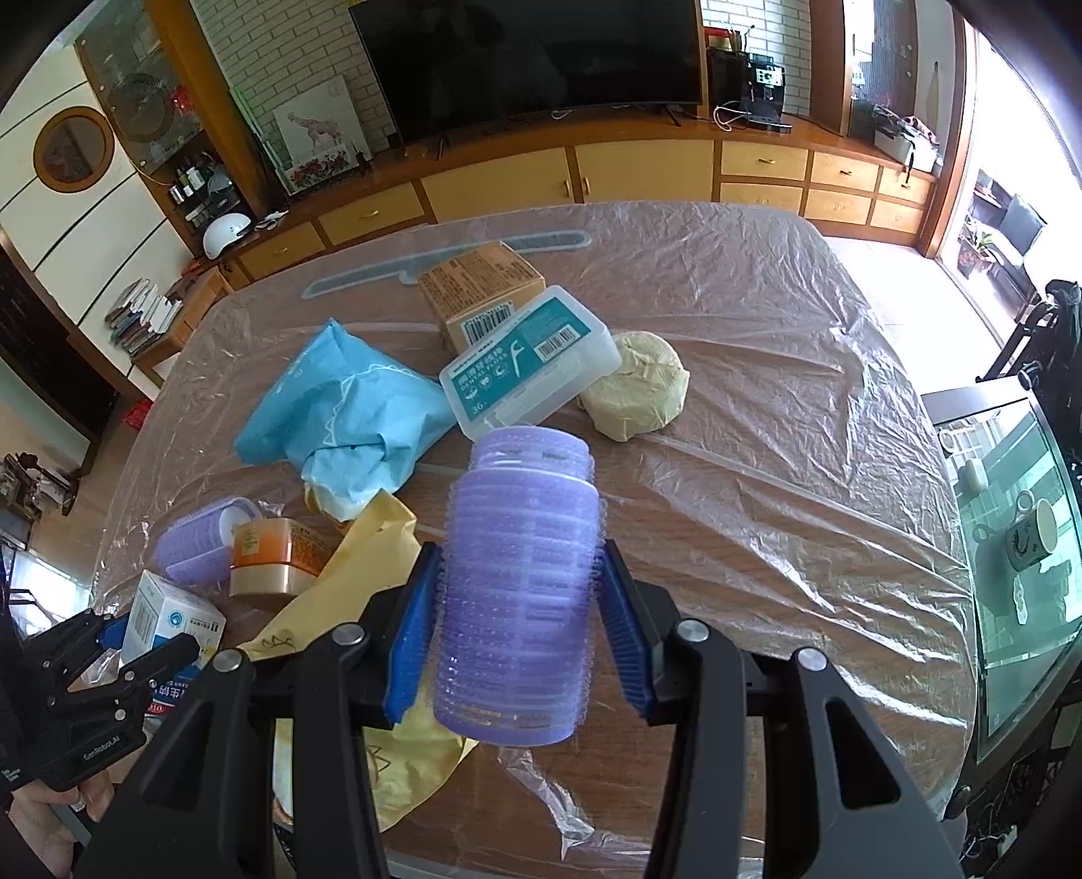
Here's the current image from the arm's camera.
How far into the scene is the upright purple hair roller at (525, 528), counting from the camera?

9.8 cm.

Please estimate the real-world length of the floss-pick box at (528, 359), taking its longest visible dimension.

8.1 cm.

